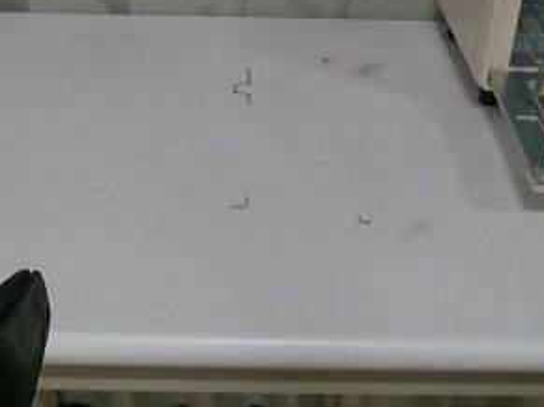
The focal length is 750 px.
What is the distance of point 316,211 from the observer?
541 mm

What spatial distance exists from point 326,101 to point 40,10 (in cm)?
34.3

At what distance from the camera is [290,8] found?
78.9 cm

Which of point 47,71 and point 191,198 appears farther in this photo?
point 47,71

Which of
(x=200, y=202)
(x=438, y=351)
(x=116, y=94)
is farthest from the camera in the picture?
(x=116, y=94)

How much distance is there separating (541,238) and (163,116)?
32.6cm

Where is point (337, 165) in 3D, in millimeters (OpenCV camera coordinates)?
(51, -31, 589)

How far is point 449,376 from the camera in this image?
442 mm

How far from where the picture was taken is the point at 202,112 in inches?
25.85

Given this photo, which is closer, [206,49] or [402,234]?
[402,234]

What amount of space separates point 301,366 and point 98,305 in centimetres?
13.0

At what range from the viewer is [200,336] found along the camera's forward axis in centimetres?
44.5

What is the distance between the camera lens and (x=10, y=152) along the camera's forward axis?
595 millimetres

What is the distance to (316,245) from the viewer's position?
511 millimetres

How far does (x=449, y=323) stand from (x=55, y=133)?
357mm

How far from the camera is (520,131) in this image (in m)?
0.550

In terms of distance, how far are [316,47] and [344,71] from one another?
0.062 meters

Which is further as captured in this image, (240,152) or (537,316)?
(240,152)

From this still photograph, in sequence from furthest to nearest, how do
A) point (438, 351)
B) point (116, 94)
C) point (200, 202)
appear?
point (116, 94) > point (200, 202) > point (438, 351)

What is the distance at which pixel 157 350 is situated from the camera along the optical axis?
43.8 centimetres

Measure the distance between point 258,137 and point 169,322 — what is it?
0.711 ft

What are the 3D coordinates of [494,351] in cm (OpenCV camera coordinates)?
(12.8, 8.4, 44.1)

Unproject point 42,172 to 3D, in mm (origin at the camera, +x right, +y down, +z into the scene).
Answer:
(-177, -24, 574)
